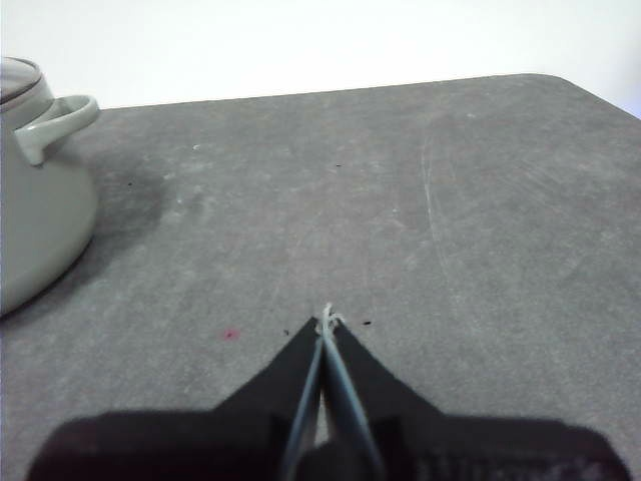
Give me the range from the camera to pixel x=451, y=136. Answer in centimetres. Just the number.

54.4

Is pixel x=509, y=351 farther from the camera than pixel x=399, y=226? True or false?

False

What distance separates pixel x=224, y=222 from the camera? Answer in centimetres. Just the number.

40.6

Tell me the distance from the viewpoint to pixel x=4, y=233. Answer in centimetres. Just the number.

28.1

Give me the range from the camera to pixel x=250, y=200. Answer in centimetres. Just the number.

43.8

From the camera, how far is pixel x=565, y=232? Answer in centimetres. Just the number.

36.6

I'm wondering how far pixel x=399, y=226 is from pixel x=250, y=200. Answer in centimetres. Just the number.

14.8

